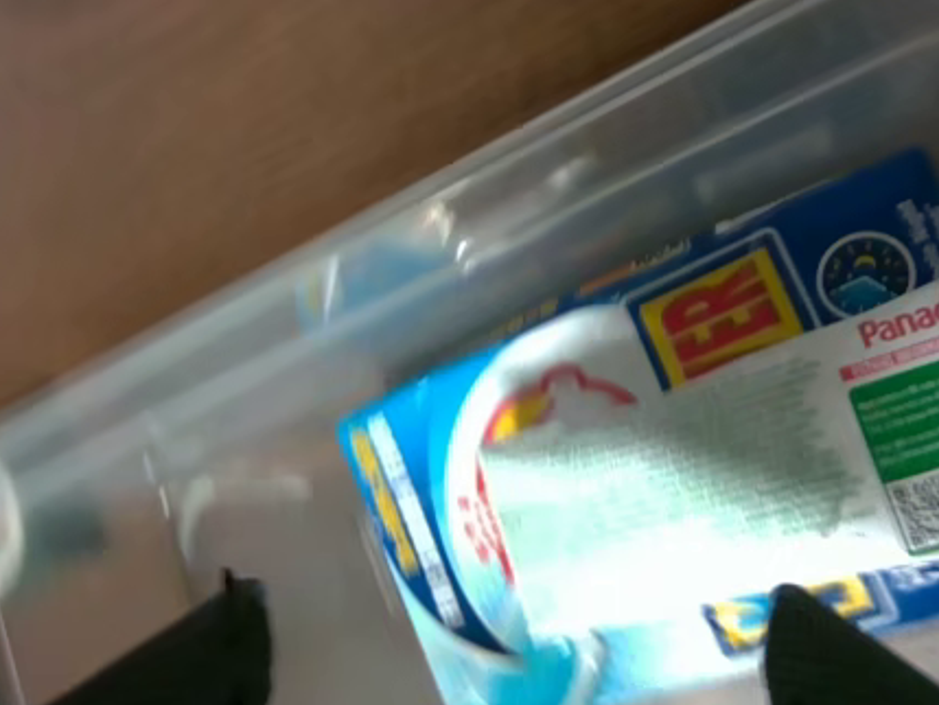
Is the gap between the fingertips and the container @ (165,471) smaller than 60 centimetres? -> yes
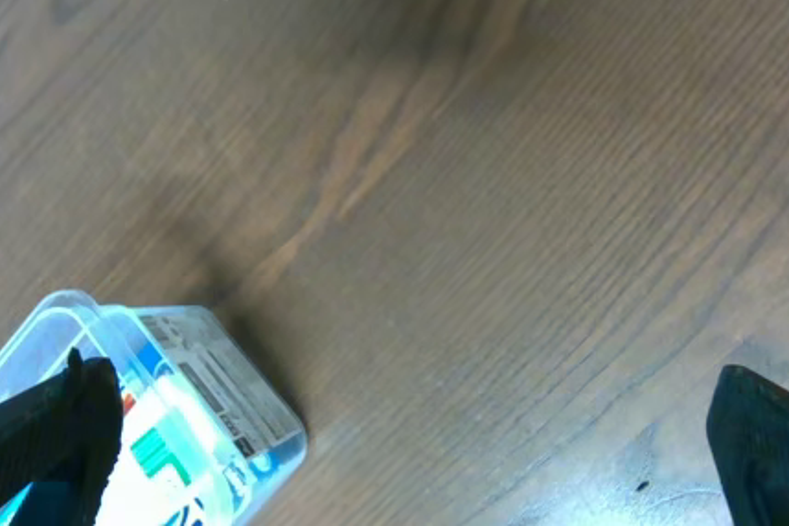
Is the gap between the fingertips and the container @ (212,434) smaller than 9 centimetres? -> no
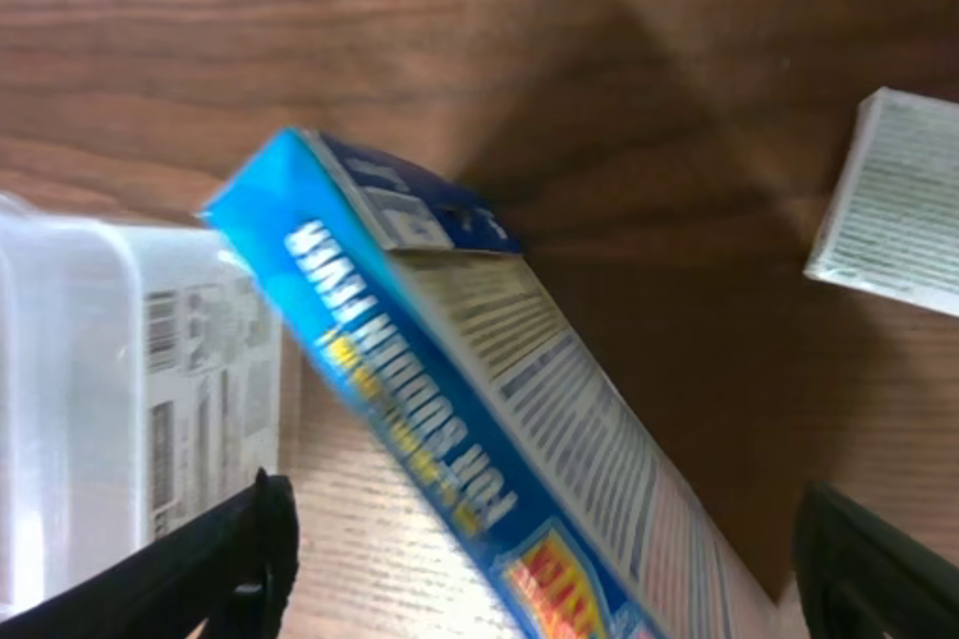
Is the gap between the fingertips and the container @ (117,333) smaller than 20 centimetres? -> yes
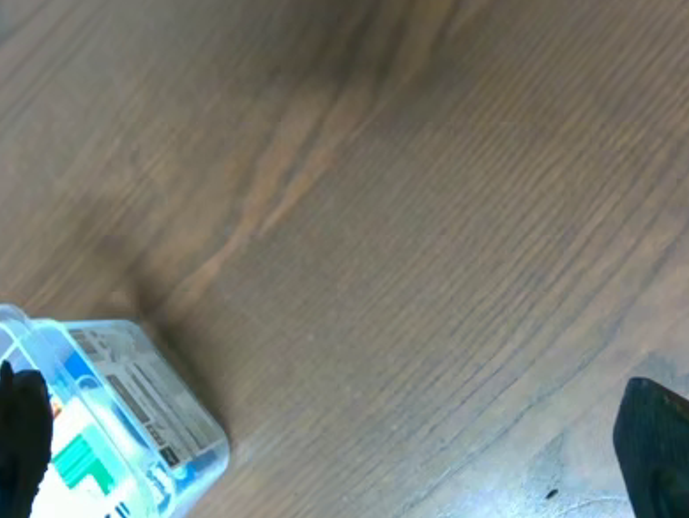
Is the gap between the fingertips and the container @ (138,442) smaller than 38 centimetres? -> yes
